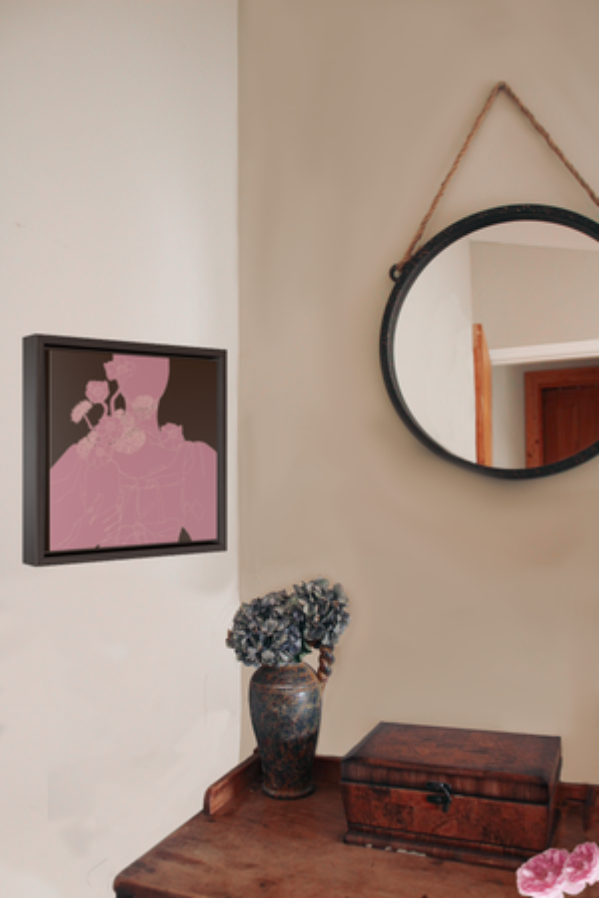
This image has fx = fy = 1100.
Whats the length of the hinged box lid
1 foot

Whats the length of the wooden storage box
1 foot

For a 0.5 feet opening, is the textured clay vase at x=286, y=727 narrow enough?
yes

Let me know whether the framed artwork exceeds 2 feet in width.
no

